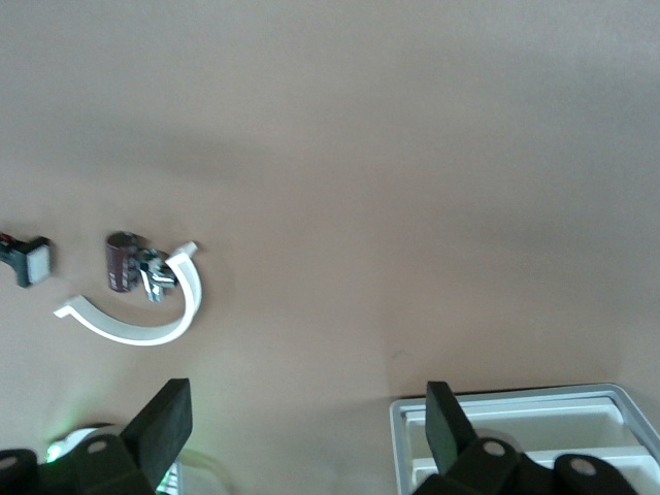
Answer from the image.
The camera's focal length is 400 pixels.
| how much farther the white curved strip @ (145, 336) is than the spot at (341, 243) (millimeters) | 67 |
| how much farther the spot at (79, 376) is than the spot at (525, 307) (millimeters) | 107 |
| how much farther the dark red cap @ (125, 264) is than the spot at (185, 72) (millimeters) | 76 |
